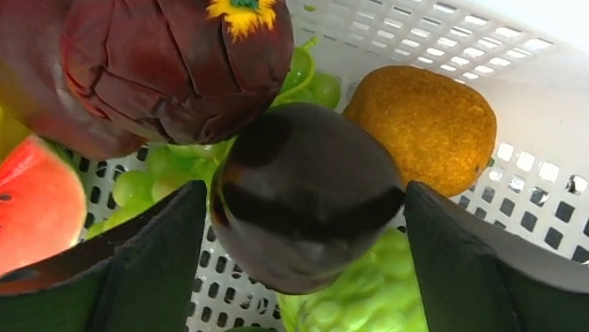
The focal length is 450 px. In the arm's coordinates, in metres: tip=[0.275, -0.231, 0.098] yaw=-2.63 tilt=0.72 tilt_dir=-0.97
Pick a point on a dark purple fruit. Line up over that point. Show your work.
Dark purple fruit: at (305, 200)
Going straight down, the gripper lands at: (304, 192)
Error right in the image ≈ 0.002 m
Error up in the image ≈ 0.004 m
Image right, in the arm's axes = (cos(yaw), sin(yaw)) = (cos(-2.63), sin(-2.63)) = (-0.872, -0.490)
Image up, in the arm's axes = (-sin(yaw), cos(yaw)) = (0.490, -0.872)
Move = error right * image right + error up * image up = 0.002 * (-0.872, -0.490) + 0.004 * (0.490, -0.872) = (0.000, -0.004) m
Target = tip + move = (0.275, -0.231) + (0.000, -0.004) = (0.275, -0.235) m
Length of the move = sqrt(0.000^2 + (-0.004)^2) = 0.004 m
Lined up before moving (within 0.02 m)? 0.004 < 0.02, so yes
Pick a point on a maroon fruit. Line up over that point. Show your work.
Maroon fruit: at (178, 31)
Going straight down, the gripper lands at: (304, 192)
Error right in the image ≈ -0.028 m
Error up in the image ≈ 0.050 m
Image right, in the arm's axes = (cos(yaw), sin(yaw)) = (cos(-2.63), sin(-2.63)) = (-0.872, -0.490)
Image up, in the arm's axes = (-sin(yaw), cos(yaw)) = (0.490, -0.872)
Move = error right * image right + error up * image up = -0.028 * (-0.872, -0.490) + 0.050 * (0.490, -0.872) = (0.049, -0.030) m
Target = tip + move = (0.275, -0.231) + (0.049, -0.030) = (0.324, -0.261) m
Length of the move = sqrt(0.049^2 + (-0.030)^2) = 0.057 m
Lined up before moving (within 0.02 m)? 0.057 >= 0.02, so no
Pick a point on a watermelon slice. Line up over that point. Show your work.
Watermelon slice: at (6, 221)
Going straight down, the gripper lands at: (304, 192)
Error right in the image ≈ -0.130 m
Error up in the image ≈ -0.023 m
Image right, in the arm's axes = (cos(yaw), sin(yaw)) = (cos(-2.63), sin(-2.63)) = (-0.872, -0.490)
Image up, in the arm's axes = (-sin(yaw), cos(yaw)) = (0.490, -0.872)
Move = error right * image right + error up * image up = -0.130 * (-0.872, -0.490) + (-0.023) * (0.490, -0.872) = (0.102, 0.084) m
Target = tip + move = (0.275, -0.231) + (0.102, 0.084) = (0.377, -0.147) m
Length of the move = sqrt(0.102^2 + 0.084^2) = 0.132 m
Lined up before moving (within 0.02 m)? 0.132 >= 0.02, so no
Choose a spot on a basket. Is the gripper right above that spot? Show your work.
Basket: at (581, 118)
Going straight down, the gripper lands at: (304, 192)
Error right in the image ≈ 0.093 m
Error up in the image ≈ 0.023 m
Image right, in the arm's axes = (cos(yaw), sin(yaw)) = (cos(-2.63), sin(-2.63)) = (-0.872, -0.490)
Image up, in the arm's axes = (-sin(yaw), cos(yaw)) = (0.490, -0.872)
Move = error right * image right + error up * image up = 0.093 * (-0.872, -0.490) + 0.023 * (0.490, -0.872) = (-0.070, -0.066) m
Target = tip + move = (0.275, -0.231) + (-0.070, -0.066) = (0.205, -0.297) m
Length of the move = sqrt((-0.070)^2 + (-0.066)^2) = 0.096 m
Lined up (within 0.02 m)? 0.096 >= 0.02, so no
